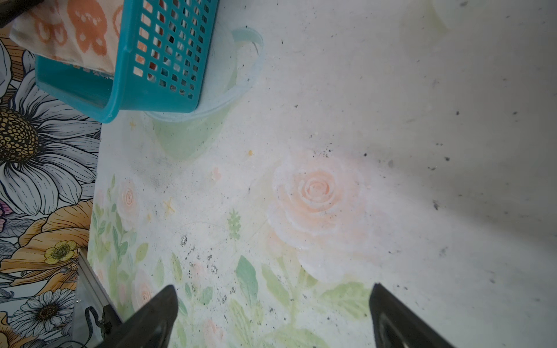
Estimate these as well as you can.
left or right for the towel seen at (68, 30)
Left
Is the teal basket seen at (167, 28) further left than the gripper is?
Yes
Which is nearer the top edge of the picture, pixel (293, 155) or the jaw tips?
Pixel (293, 155)
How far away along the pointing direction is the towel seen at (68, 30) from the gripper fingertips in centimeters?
27.2 cm
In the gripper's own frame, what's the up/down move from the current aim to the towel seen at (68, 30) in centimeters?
Up by 14.2 cm
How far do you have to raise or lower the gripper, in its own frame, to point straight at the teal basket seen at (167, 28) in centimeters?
Up by 12.8 cm
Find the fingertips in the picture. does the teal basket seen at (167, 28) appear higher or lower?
Higher
